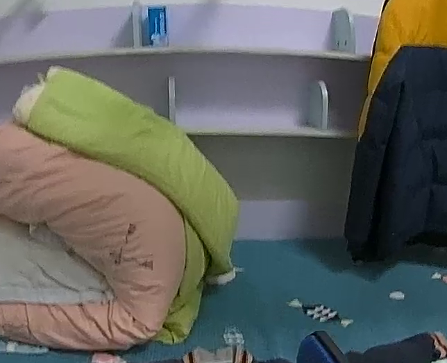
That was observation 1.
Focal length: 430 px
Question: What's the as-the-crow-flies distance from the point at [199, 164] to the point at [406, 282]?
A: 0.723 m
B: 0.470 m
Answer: A: 0.723 m

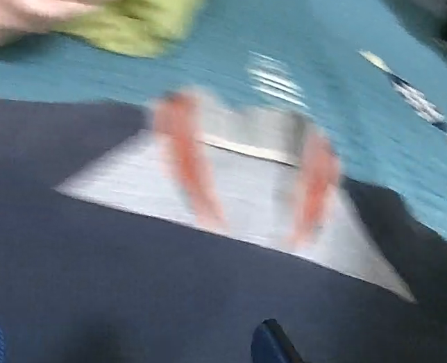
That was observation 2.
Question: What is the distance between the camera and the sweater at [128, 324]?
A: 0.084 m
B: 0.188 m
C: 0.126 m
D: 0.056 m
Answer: B: 0.188 m

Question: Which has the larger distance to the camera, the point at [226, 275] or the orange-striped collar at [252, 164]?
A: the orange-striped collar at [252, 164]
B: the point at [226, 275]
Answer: A: the orange-striped collar at [252, 164]

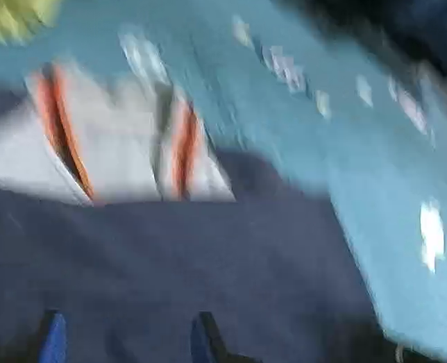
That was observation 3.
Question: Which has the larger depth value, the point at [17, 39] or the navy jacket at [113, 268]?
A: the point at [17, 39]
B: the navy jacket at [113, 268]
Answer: A: the point at [17, 39]

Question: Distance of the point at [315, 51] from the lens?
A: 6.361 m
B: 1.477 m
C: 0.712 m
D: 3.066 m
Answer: C: 0.712 m

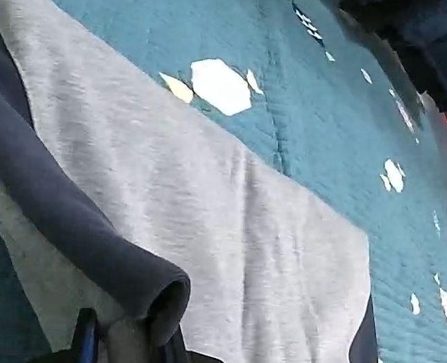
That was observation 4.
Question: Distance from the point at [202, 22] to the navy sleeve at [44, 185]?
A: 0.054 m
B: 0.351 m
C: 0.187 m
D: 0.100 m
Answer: B: 0.351 m

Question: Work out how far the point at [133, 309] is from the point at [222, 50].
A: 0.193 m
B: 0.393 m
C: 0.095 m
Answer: B: 0.393 m

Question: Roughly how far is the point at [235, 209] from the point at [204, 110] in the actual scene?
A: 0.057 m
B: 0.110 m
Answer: B: 0.110 m

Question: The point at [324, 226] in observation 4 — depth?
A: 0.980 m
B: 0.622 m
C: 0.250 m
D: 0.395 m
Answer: D: 0.395 m

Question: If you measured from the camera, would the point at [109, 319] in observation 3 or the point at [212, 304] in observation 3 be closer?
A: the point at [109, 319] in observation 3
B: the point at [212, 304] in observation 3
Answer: A: the point at [109, 319] in observation 3

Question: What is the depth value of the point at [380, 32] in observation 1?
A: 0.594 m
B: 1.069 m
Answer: B: 1.069 m

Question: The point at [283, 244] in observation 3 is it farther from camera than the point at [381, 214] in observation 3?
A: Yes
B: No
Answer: B: No

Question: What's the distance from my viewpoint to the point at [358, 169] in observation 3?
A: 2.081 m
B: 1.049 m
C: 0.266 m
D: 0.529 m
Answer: D: 0.529 m

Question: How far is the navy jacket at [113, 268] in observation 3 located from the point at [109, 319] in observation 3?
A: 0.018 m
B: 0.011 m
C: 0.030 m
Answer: C: 0.030 m

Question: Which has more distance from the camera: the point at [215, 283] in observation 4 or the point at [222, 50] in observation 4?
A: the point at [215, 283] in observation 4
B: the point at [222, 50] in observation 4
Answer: B: the point at [222, 50] in observation 4

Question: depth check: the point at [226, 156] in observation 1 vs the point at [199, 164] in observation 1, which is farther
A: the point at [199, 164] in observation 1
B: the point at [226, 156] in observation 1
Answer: B: the point at [226, 156] in observation 1

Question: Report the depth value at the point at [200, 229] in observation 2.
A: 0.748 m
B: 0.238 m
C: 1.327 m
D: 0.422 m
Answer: B: 0.238 m

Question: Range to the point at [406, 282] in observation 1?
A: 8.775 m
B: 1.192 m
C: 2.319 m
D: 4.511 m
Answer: B: 1.192 m

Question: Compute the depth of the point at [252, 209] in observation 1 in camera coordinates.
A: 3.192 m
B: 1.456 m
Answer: B: 1.456 m

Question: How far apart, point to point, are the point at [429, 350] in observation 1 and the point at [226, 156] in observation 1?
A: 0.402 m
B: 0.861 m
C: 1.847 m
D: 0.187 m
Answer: B: 0.861 m

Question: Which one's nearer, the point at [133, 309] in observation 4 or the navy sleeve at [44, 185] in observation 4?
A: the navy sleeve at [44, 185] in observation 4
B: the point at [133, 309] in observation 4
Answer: B: the point at [133, 309] in observation 4

